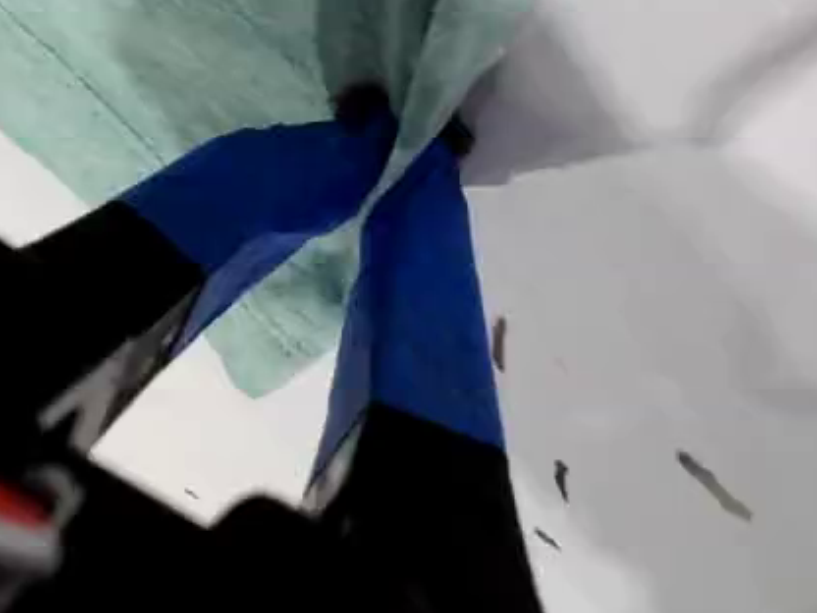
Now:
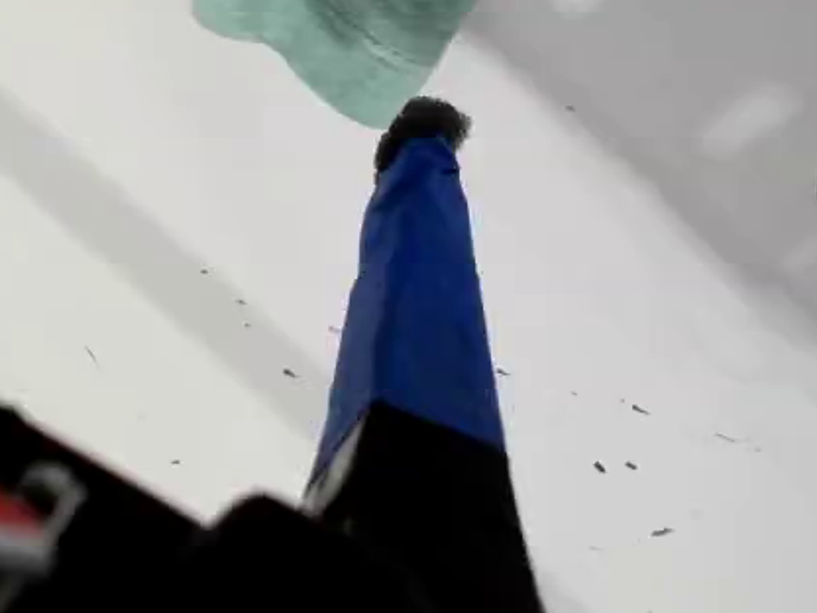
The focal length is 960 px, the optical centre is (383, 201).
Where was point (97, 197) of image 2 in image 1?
out of view
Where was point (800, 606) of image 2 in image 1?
out of view
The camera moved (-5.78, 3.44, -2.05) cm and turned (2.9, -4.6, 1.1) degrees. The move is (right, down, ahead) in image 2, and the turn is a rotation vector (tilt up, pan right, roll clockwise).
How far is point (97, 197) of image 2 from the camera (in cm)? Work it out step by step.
Match in image 1: out of view, so can't triangulate
Depth ≈ 23.9 cm
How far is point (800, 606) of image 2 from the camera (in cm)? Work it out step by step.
Match in image 1: out of view, so can't triangulate
Depth ≈ 23.9 cm
